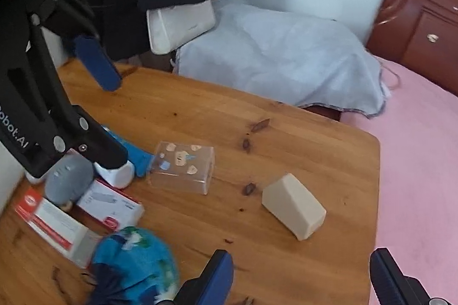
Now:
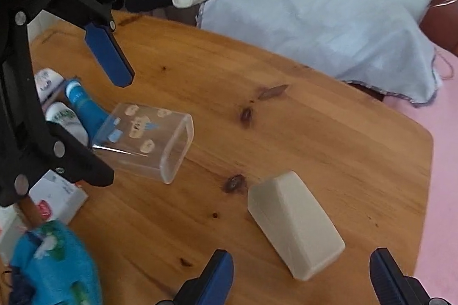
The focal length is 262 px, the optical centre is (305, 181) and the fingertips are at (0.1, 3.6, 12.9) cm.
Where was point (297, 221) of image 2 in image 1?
[297, 200]
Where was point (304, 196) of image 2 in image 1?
[300, 188]
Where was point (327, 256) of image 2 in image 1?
[317, 222]
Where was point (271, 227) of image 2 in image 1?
[280, 211]
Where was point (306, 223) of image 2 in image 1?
[304, 204]
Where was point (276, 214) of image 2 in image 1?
[284, 201]
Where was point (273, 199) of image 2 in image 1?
[281, 192]
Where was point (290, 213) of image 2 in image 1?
[294, 199]
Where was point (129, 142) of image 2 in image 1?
[177, 169]
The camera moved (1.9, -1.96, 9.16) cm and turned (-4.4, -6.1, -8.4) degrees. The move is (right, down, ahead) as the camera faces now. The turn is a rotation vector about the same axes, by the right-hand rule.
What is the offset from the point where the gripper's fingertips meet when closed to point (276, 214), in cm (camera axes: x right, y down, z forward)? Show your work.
Same point in image 1: (284, 201)
Lens distortion: small
With the camera's turn undone = (284, 201) rotated by (4.4, 6.1, 8.4) degrees = (311, 180)
Parallax in x = 311 - 276 = 35 px
Pixels from centre = 311 - 305 = 6 px
Depth = (focal length * move right - pixels from centre * move ahead) / parallax = (262 * 1.9 - 6 * 9.16) / 35 = (497.8 - 54.96) / 35 = 442.84 / 35 = 12.7 cm
Right of the camera = (x - centre x) * depth / focal length = (276 - 305) * 12.7 / 262 = -1.4 cm
Down from the camera = (y - centre y) * depth / focal length = (214 - 181) * 12.7 / 262 = 1.6 cm
Offset = (right, down, depth) - fingertips = (-1.4, 1.6, 12.7) - (0.1, 3.6, 12.9) = (-1.5, -2.0, -0.2) cm
Between the fingers? no
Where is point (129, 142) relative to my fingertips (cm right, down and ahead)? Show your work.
Same point in image 1: (177, 169)
Lens distortion: too large to triangulate
Depth by eye ~ 13.0 cm
Right of the camera ~ -10.6 cm
Down from the camera ~ -2.4 cm
Offset = (right, down, depth) - fingertips = (-10.6, -2.4, 13.0) - (0.1, 3.6, 12.9) = (-10.7, -6.0, 0.1) cm
Between the fingers? no
